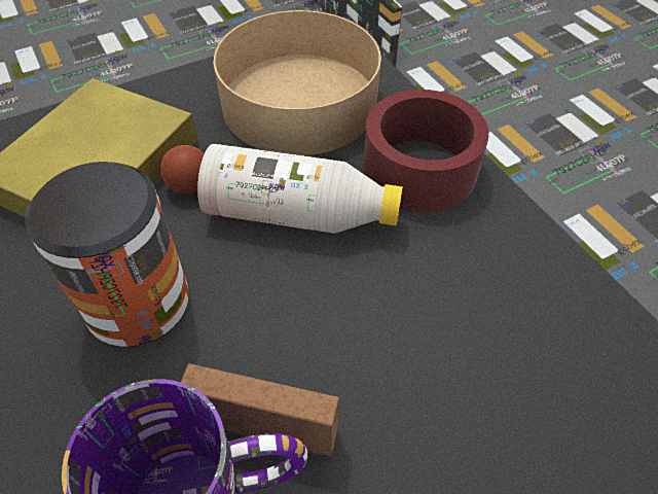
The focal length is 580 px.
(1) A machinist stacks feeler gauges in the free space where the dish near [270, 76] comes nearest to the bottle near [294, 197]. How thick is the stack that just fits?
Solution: 0.04 m
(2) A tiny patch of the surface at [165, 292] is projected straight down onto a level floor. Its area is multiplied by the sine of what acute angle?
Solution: 0°
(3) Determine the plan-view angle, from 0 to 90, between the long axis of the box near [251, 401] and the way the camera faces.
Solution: 77°
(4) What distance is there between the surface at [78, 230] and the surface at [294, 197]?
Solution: 0.16 m
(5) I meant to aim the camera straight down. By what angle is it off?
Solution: 38°
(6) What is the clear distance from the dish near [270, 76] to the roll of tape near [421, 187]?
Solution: 0.02 m
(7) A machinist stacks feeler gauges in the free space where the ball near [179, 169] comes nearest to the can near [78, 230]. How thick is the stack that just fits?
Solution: 0.06 m
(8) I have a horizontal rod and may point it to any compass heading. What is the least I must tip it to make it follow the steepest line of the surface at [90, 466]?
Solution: 87°
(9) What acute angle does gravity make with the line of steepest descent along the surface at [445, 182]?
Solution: 0°
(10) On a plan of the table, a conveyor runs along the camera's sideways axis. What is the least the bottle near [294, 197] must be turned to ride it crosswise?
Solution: 79°
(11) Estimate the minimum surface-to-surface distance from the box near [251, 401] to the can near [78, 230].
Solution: 0.06 m
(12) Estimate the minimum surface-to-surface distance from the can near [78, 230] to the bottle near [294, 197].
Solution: 0.04 m
